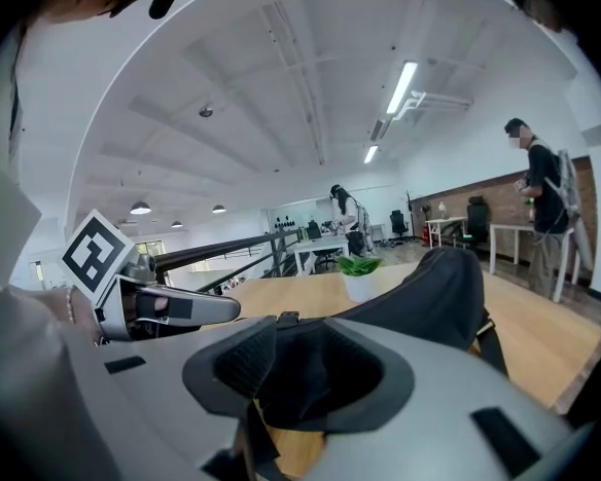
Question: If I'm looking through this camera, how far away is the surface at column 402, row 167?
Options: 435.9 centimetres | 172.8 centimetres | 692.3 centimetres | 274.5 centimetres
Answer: 435.9 centimetres

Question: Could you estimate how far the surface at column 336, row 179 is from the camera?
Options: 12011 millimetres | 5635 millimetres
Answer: 5635 millimetres

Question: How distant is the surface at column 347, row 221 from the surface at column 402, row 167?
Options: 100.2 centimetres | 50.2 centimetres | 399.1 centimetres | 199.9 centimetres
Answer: 399.1 centimetres

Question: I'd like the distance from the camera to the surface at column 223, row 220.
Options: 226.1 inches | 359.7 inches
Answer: 226.1 inches

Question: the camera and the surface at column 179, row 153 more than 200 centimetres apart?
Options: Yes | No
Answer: Yes

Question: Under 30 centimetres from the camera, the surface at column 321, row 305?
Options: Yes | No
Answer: No

